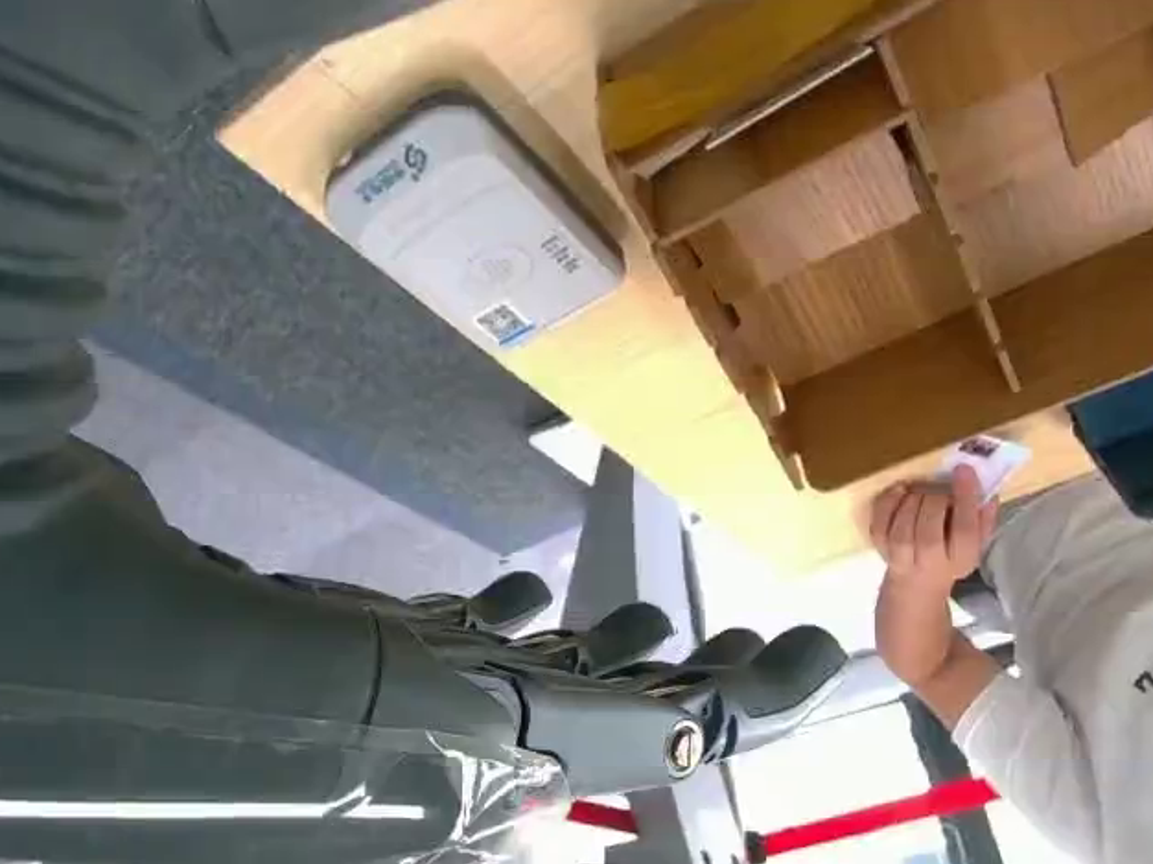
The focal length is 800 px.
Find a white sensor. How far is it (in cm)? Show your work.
Pixel: (474, 227)
Endpoints: (379, 137), (562, 319)
Size in the image = √((562 - 379)² + (319 - 137)²) = 258 px
True size ≈ 12.0 cm
Depth = focal length × true size / size in the image = 800 × 12.0 / 258 = 37.2 cm
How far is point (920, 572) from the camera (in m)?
0.663
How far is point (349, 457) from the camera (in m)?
1.855
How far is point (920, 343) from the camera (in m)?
0.360
